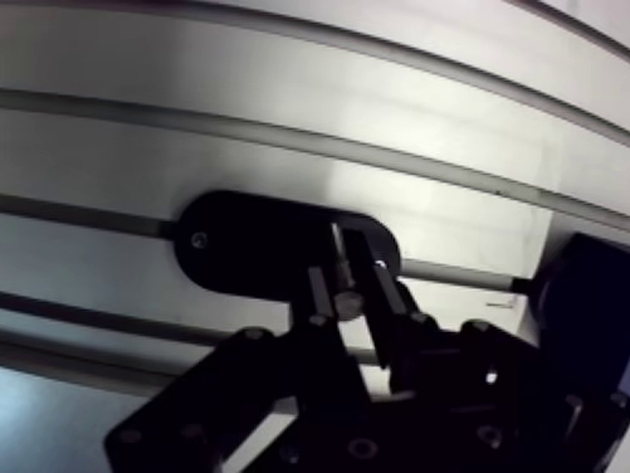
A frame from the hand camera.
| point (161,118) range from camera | 20.3 cm |
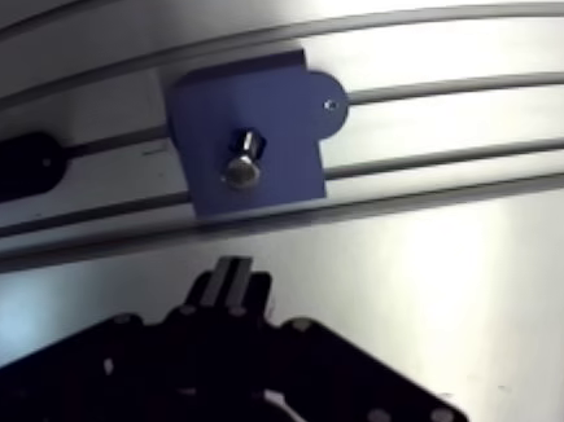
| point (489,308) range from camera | 36.9 cm |
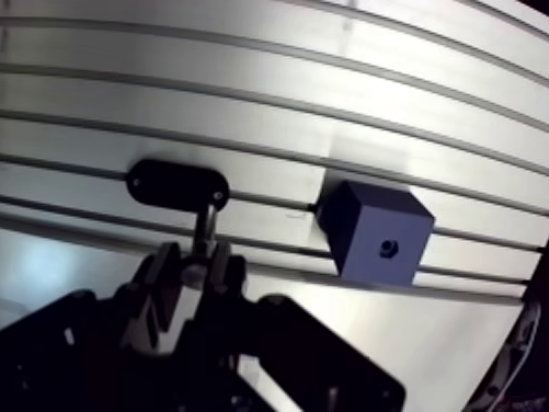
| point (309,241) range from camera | 44.4 cm |
